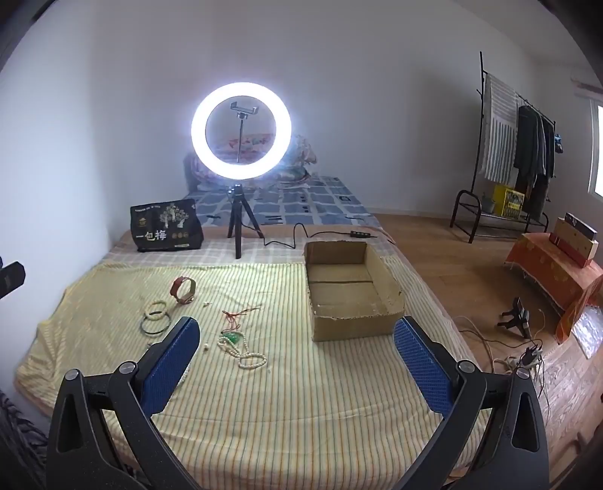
Let me know the depth of the spot at x=392, y=164. [m] Roughly is fine. Number only.
=> 1.8
How long would a straight line from the spot at x=259, y=62 to the spot at x=393, y=244 be (m)? Roughly is fine. Number only.
=> 1.7
Estimate the distance that separates the spot at x=319, y=65 and the spot at x=435, y=307. [m] Roughly is fine. Number only.
=> 1.8
